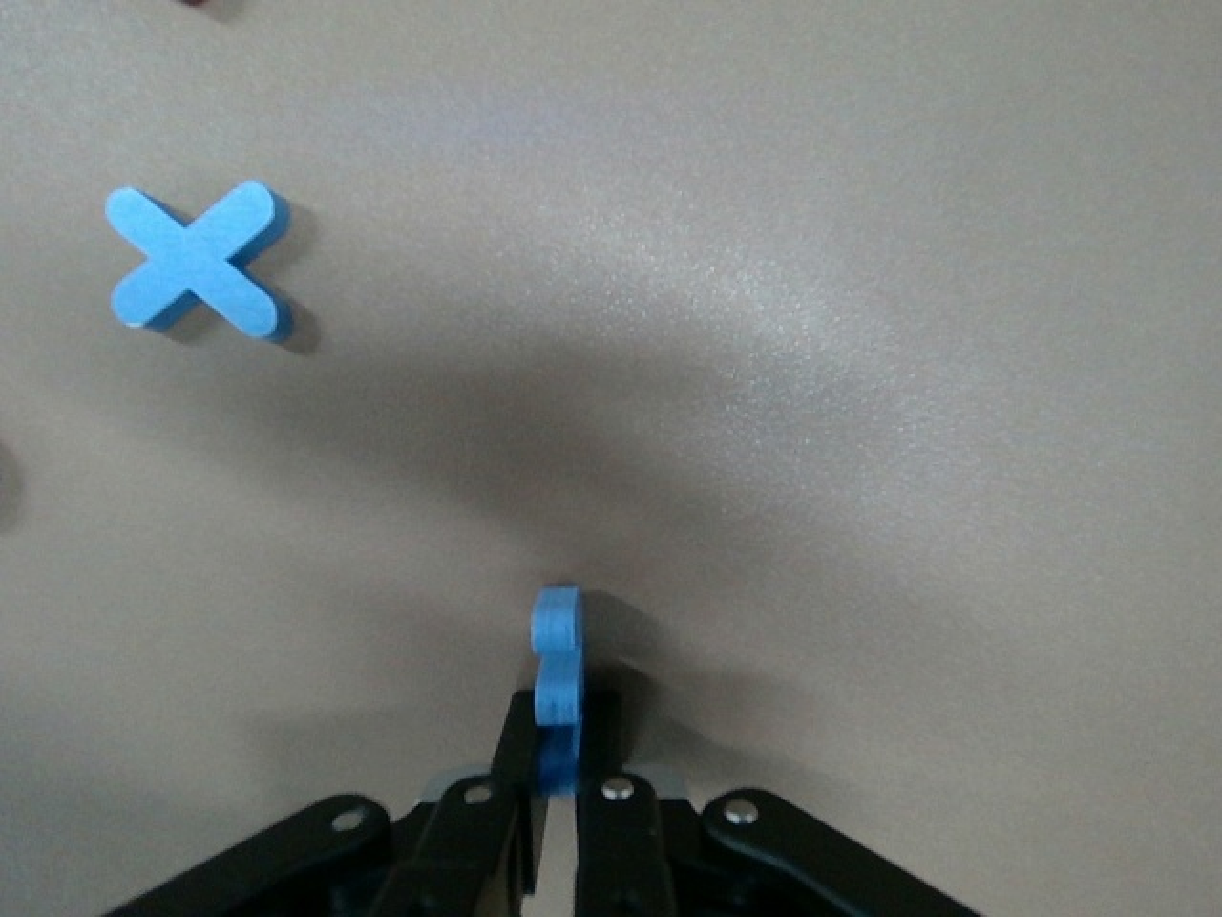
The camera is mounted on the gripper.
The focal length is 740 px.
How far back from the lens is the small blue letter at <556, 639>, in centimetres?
14.0 cm.
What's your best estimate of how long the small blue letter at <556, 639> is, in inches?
1.5 in.
